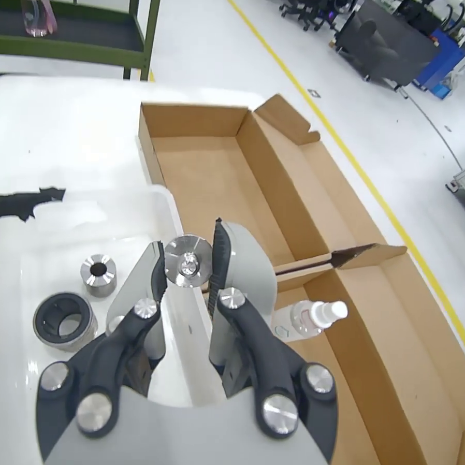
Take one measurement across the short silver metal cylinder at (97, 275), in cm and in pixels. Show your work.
True span ≈ 3.7 cm
Opposite edges: (81, 275), (116, 275)
Span in the image = 116 − 81 = 35 px
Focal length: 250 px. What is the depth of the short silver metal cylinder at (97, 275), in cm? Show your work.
Depth = focal length × true span ÷ span in the image = 250 × 3.7 ÷ 35 = 26.4 cm
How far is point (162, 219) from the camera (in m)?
0.311
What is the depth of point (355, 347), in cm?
32.3
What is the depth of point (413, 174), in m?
1.869
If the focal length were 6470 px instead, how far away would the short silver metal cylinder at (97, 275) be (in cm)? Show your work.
Depth = focal length × true span ÷ span in the image = 6470 × 3.7 ÷ 35 = 684.0 cm
